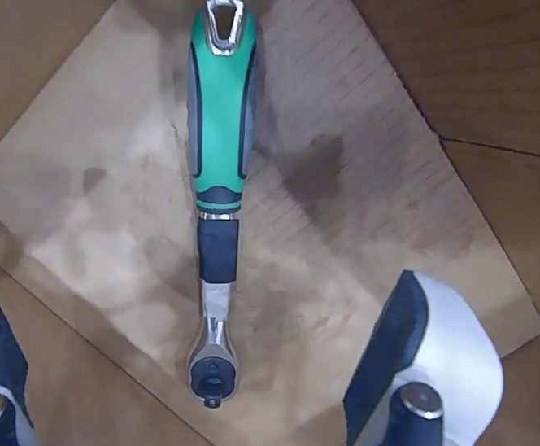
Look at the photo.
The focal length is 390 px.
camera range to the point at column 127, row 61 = 18.1 cm
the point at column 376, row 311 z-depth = 23.9 cm
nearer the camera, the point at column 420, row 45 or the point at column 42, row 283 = the point at column 420, row 45
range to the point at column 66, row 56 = 17.3 cm
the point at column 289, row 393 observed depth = 25.2 cm
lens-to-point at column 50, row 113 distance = 18.3 cm
